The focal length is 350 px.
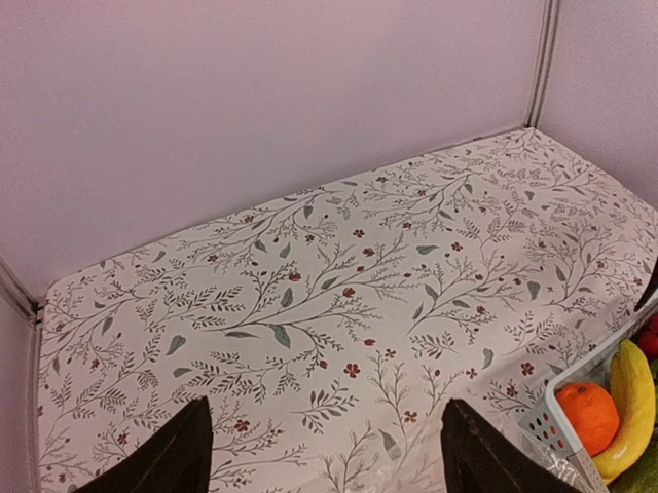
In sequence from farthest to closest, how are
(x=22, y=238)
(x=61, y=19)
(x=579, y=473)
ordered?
(x=22, y=238) → (x=61, y=19) → (x=579, y=473)

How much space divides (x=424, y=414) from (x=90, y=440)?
14.33 inches

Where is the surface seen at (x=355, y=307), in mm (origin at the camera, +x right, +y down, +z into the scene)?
(35, 78, 412)

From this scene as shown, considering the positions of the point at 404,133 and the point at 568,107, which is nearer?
the point at 404,133

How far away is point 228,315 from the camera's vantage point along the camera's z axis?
0.413m

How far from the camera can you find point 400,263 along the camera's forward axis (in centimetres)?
45.9

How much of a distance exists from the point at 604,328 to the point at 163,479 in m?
0.495

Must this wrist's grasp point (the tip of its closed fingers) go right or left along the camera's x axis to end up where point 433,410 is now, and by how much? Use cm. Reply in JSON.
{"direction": "right", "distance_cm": 10.7}

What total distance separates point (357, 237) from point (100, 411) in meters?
0.409

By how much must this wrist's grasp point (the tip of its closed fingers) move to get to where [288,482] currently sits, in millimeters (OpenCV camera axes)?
(-35, 169, 176)

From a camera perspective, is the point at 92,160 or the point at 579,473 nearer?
the point at 579,473

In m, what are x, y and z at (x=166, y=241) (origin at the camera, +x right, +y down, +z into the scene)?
(-0.254, 0.000, 0.519)

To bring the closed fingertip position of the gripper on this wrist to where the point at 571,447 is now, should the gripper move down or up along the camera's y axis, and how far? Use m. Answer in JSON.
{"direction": "down", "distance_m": 0.107}

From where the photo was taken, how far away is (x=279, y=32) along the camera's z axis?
1.382 ft

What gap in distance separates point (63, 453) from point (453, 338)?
47.5cm

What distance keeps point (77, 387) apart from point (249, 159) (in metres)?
0.408

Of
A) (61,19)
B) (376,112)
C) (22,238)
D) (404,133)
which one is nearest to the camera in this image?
(61,19)

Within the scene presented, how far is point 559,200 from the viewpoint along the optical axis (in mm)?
539

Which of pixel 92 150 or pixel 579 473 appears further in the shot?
pixel 92 150

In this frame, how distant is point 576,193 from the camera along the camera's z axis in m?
0.554

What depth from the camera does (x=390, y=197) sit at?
564 mm

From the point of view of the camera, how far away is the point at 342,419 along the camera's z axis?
314 mm

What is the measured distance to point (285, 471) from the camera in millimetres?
277

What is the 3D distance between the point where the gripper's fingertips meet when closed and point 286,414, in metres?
0.260

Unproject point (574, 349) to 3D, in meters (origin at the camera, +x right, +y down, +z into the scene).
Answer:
(0.299, 0.130, 0.336)

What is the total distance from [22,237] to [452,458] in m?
0.593

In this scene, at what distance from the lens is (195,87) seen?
41.7 centimetres
